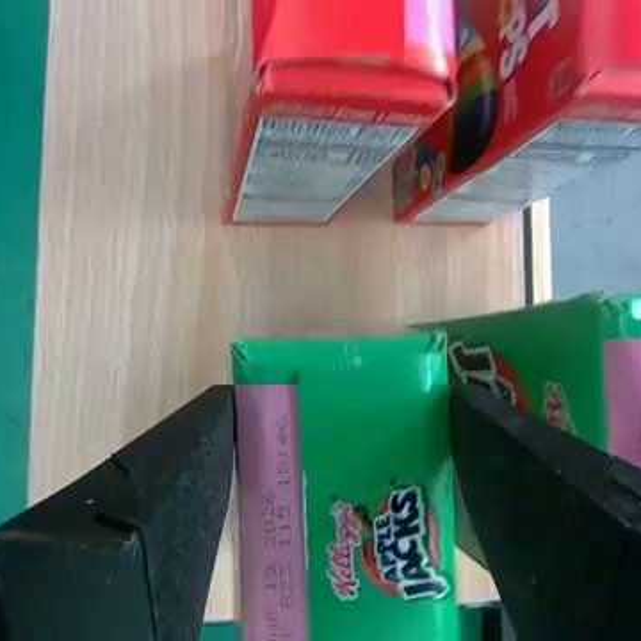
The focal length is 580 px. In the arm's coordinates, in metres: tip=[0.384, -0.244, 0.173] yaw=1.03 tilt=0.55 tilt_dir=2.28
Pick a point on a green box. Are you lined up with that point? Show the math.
Green box: at (348, 499)
Where the gripper would land: (355, 418)
Gap right in the image ≈ -0.003 m
Gap up in the image ≈ -0.014 m
Image right, in the arm's axes = (cos(yaw), sin(yaw)) = (cos(1.03), sin(1.03)) = (0.515, 0.857)
Image up, in the arm's axes = (-sin(yaw), cos(yaw)) = (-0.857, 0.515)
Move = gap right × image right + gap up × image up = -0.003 × (0.515, 0.857) + (-0.014) × (-0.857, 0.515) = (0.010, -0.010) m
Target = tip + move = (0.384, -0.244) + (0.010, -0.010) = (0.394, -0.254) m
Distance to move = √(0.010² + (-0.010)²) = 0.014 m
Lined up (within 0.02 m)? 0.014 < 0.02, so yes
